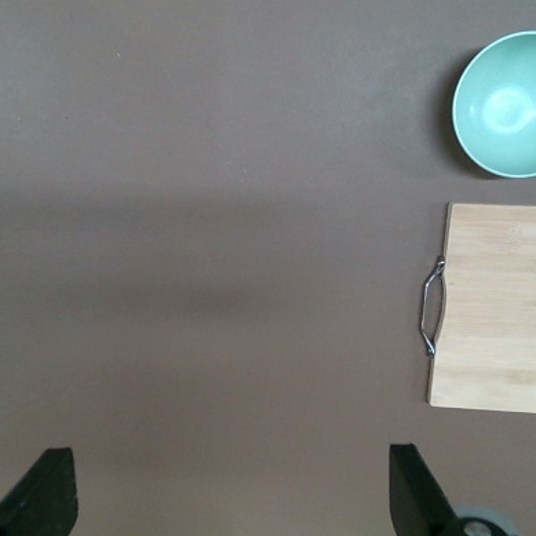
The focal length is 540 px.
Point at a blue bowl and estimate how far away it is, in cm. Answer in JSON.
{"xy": [528, 93], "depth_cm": 52.9}
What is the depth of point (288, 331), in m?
0.62
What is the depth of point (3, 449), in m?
0.69
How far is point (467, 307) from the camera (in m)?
0.59
